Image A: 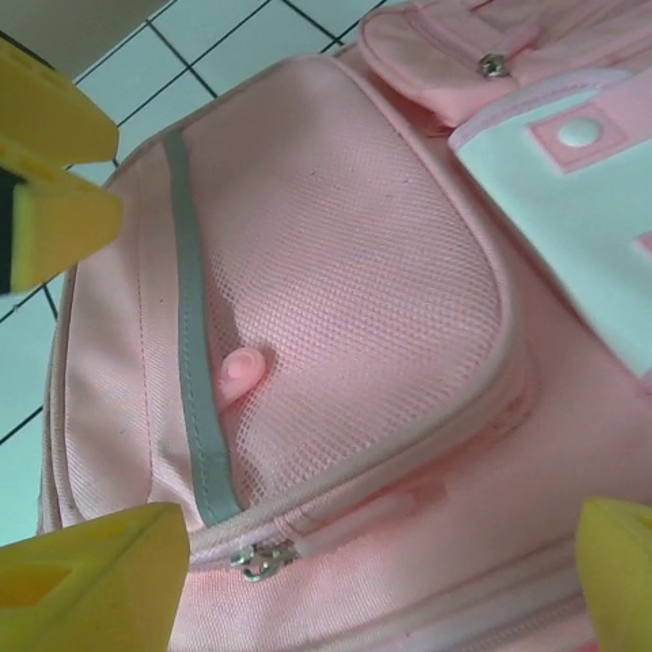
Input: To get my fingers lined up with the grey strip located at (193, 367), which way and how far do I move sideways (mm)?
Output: 59 millimeters to the left.
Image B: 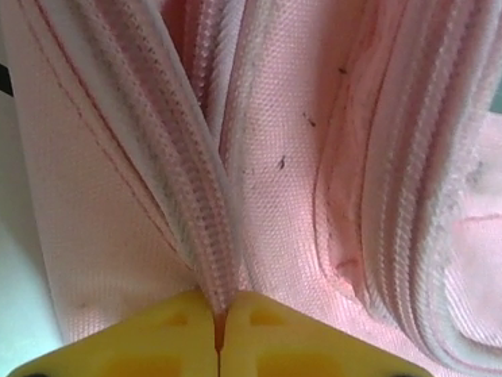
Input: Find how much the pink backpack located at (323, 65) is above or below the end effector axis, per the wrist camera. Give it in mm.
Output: 37 millimeters up.
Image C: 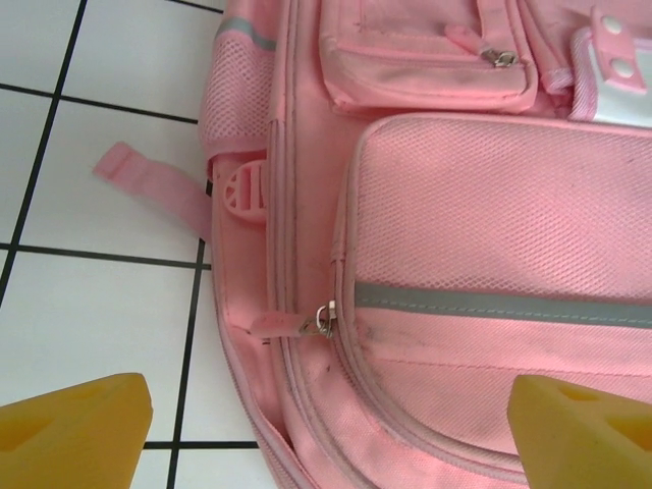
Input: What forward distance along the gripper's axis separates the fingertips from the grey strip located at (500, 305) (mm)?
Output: 58 millimeters.
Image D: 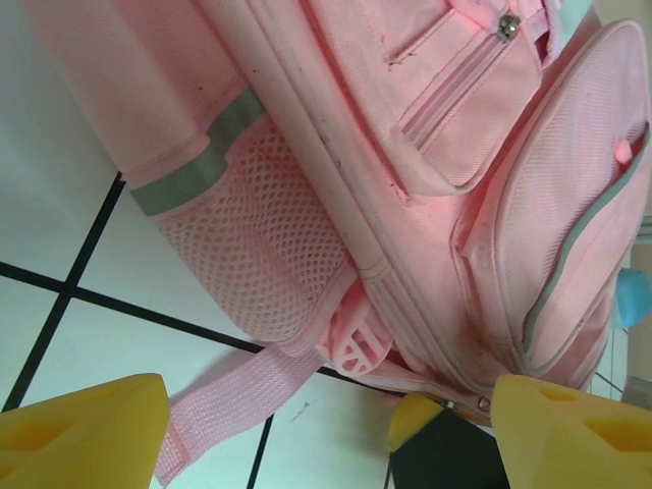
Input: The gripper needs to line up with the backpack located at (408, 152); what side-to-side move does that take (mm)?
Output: 27 millimeters to the right.
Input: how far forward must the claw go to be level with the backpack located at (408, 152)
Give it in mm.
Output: 70 millimeters.
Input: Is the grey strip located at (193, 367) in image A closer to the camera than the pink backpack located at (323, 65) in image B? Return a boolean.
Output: False
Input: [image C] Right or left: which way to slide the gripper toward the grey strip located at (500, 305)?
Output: Right.
